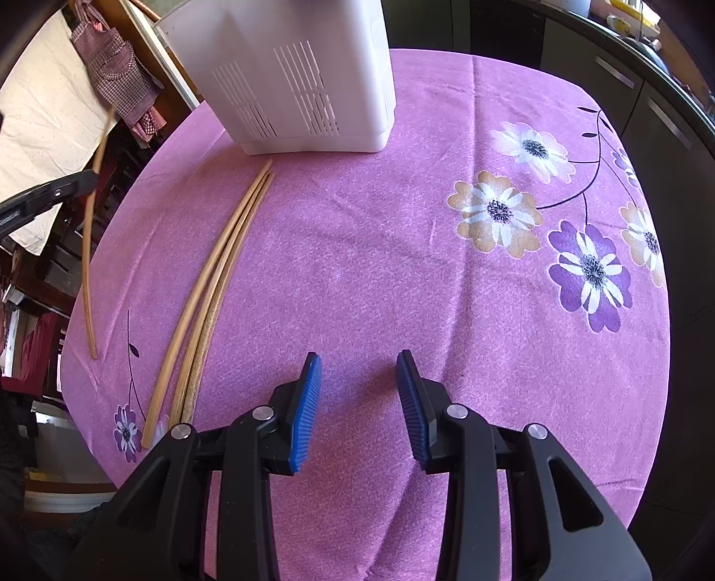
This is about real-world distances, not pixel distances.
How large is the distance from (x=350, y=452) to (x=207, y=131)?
36.8 centimetres

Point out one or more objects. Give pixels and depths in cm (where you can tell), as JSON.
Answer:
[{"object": "held chopstick", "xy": [86, 252]}, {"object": "holder", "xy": [300, 76], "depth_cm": 12.5}, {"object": "loose chopsticks", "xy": [215, 277], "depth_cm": 16.3}, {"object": "pink flowered cloth", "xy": [492, 210], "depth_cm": 14.6}]

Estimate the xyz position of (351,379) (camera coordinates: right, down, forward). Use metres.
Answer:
(-0.001, 0.041, 0.130)

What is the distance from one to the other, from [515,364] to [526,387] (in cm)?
1.3

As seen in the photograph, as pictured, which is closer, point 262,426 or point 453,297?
point 262,426

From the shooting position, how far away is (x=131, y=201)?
25.4cm

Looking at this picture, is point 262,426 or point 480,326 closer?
point 262,426

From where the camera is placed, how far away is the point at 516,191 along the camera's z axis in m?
0.149

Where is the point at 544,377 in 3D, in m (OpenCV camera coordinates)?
(0.094, 0.041, 0.109)

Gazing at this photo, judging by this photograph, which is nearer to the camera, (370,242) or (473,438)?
(473,438)

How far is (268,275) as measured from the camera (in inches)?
6.35

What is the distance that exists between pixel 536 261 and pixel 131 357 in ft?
0.964

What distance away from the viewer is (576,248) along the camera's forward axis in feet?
0.417

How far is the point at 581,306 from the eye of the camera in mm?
115

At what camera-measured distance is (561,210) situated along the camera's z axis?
138 millimetres

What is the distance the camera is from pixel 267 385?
137 mm

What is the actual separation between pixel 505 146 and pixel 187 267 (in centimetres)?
25.8

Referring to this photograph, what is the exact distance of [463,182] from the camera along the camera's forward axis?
0.158 meters
